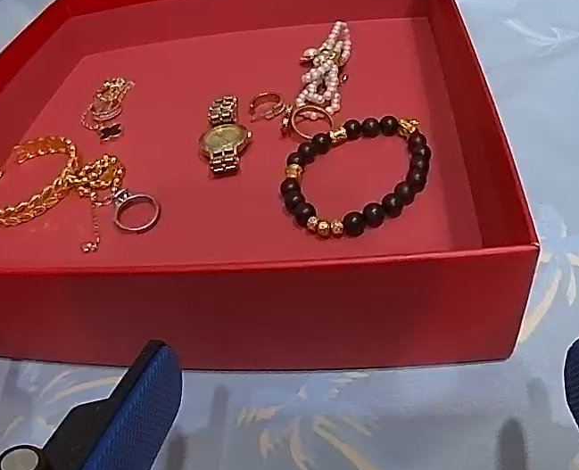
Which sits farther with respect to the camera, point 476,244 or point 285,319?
point 476,244

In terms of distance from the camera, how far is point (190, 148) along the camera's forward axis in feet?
0.828

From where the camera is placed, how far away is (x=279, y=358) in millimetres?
158

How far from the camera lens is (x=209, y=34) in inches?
13.17

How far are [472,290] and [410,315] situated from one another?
0.017 m

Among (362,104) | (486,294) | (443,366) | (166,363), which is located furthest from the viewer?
(362,104)

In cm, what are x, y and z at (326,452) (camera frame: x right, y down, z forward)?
(0.9, 6.0, 14.4)

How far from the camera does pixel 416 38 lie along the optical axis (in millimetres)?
293

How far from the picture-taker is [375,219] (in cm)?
19.7

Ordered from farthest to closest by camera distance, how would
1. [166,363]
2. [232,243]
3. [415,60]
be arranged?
1. [415,60]
2. [232,243]
3. [166,363]

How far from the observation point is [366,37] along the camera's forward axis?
301 mm

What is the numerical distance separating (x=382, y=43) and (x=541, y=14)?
0.100 meters

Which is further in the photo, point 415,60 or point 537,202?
point 415,60

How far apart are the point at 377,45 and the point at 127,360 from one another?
217 millimetres

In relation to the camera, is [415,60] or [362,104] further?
[415,60]

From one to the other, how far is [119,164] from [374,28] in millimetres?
168

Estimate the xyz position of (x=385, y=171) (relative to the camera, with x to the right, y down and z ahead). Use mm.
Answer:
(38, -25, 218)

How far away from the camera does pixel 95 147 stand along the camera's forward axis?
26.8cm

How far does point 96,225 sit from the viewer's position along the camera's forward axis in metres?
0.226

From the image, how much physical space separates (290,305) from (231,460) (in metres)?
0.049

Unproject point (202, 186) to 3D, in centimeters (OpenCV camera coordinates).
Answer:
(-3.7, -2.0, 23.2)

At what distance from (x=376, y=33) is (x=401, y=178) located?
0.130 meters

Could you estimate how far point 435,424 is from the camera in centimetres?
14.3
